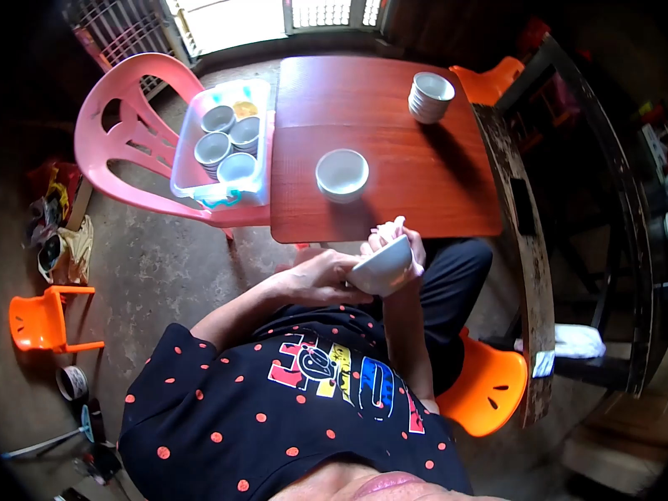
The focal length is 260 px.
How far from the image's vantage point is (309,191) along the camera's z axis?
564 mm

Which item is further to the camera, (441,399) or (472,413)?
(441,399)

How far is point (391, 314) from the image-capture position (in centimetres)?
37.3

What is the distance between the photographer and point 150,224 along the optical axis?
1.094 meters

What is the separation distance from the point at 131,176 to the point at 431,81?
5.251 ft

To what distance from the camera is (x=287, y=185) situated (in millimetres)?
567

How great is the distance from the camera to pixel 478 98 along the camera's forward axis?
1009mm

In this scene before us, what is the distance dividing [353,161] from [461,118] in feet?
1.400

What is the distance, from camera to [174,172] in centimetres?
49.8

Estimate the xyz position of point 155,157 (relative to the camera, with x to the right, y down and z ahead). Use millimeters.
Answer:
(-478, -246, 532)

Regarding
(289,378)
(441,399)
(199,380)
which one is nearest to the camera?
(199,380)

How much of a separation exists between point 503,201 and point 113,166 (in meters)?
2.008

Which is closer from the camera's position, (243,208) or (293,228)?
(293,228)

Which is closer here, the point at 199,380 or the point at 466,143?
the point at 199,380

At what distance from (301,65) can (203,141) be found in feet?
1.203

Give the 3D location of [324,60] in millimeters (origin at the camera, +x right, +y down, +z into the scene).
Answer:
(-33, -591, 637)

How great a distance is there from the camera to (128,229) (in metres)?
1.060

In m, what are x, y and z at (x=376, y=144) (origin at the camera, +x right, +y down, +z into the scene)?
(0.106, -0.263, 0.594)

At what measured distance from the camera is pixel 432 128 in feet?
1.988

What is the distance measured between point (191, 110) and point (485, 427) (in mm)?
1209

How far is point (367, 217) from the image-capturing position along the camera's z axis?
1.807 ft

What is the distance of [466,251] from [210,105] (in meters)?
0.782

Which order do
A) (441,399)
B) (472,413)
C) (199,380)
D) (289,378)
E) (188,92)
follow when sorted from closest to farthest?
1. (199,380)
2. (289,378)
3. (188,92)
4. (472,413)
5. (441,399)
